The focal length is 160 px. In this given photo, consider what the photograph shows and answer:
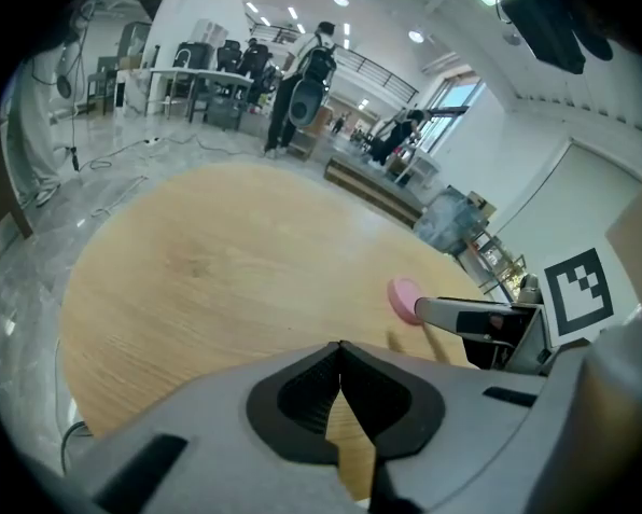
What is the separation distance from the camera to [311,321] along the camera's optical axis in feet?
0.486

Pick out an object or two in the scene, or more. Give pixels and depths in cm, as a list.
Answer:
- disc (403, 300): 20.1 cm

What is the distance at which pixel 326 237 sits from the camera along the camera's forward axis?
247 millimetres

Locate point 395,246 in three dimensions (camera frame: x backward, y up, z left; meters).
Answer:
(-0.337, 0.025, -0.164)

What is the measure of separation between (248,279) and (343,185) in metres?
2.000

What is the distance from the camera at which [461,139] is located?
2.097 metres

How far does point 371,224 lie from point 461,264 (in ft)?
7.058

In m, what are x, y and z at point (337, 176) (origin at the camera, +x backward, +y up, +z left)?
(-1.864, 0.982, -0.190)

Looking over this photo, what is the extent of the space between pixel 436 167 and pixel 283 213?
3.148m

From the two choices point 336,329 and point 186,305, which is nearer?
point 186,305

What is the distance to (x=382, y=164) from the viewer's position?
8.602 ft

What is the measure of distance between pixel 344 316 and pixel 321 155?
261.2 cm

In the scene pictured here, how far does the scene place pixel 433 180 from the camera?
240.2 cm

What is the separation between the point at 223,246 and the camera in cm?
16.1

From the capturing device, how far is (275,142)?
1655mm

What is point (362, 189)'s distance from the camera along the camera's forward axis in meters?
1.945

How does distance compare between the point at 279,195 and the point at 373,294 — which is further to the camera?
the point at 279,195

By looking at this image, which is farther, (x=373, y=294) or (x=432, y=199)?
(x=432, y=199)
